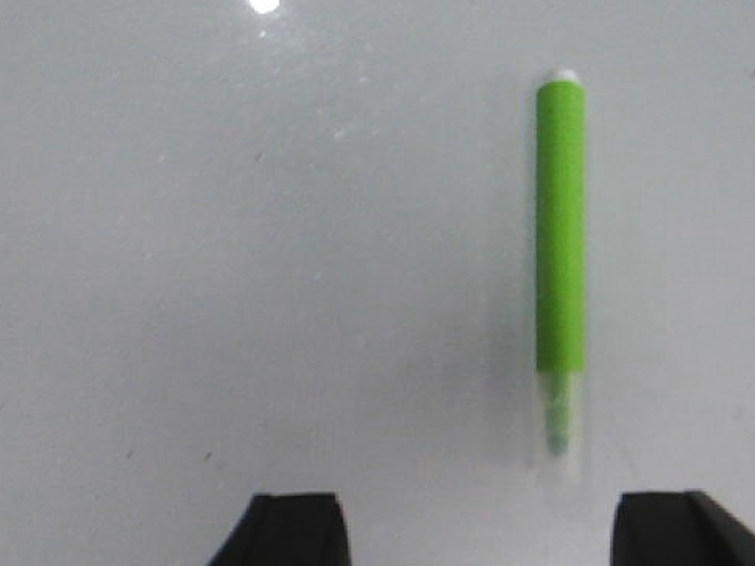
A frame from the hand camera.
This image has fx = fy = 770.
> I'm curious how long the green marker is. Give it in centimeters. Answer in a sentence.
Tip to tip, the green marker measures about 13.1 cm.
> To pick up the green marker, how wide is it across, in centimeters? Answer in a sentence.
The true width of the green marker is 1.7 cm.
> Estimate how far from the lens the green marker is. Give it in centimeters. Answer in a sentence.
The green marker appears at a camera distance of 25.8 cm.
